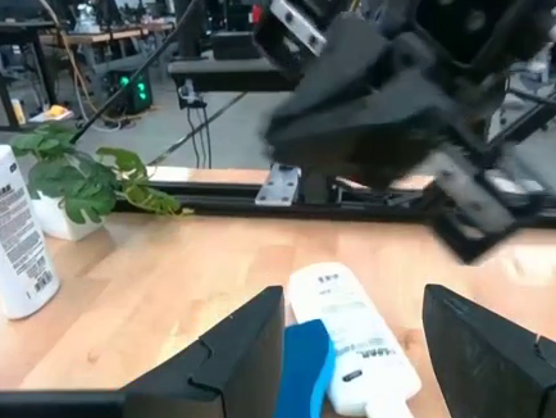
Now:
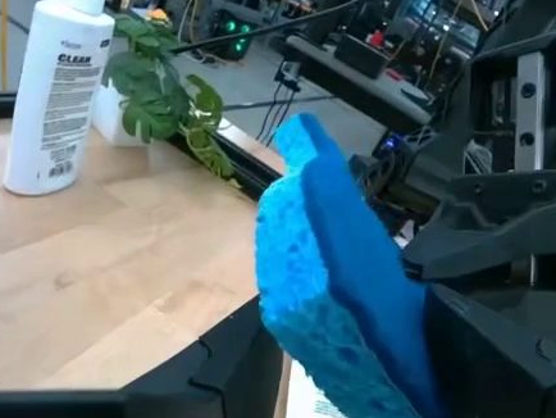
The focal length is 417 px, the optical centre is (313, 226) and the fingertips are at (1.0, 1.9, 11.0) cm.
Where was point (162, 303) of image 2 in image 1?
[176, 330]
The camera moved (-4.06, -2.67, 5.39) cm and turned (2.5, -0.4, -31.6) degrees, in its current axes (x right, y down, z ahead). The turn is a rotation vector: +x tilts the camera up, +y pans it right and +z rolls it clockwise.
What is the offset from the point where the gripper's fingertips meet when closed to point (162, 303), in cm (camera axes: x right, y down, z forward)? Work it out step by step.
Match in image 1: (176, 330)
Lens distortion: small
With the camera's turn undone = (176, 330) rotated by (-2.5, 0.4, 31.6) degrees = (139, 261)
Parallax in y = 261 - 303 = -42 px
Pixels from centre = 261 - 226 = 35 px
Depth = (focal length × move down - pixels from centre × move ahead) / parallax = (417 × (-2.67) - 35 × 5.39) / (-42) = (-1113.39 - 188.65) / (-42) = -1302.04 / (-42) = 31.0 cm
Right of the camera = (x - centre x) × depth / focal length = (162 - 313) × 31.0 / 417 = -11.2 cm
Down from the camera = (y - centre y) × depth / focal length = (303 - 226) × 31.0 / 417 = 5.7 cm
Offset = (right, down, depth) - fingertips = (-11.2, 5.7, 31.0) - (1.0, 1.9, 11.0) = (-12.2, 3.8, 20.0) cm
Between the fingers? no
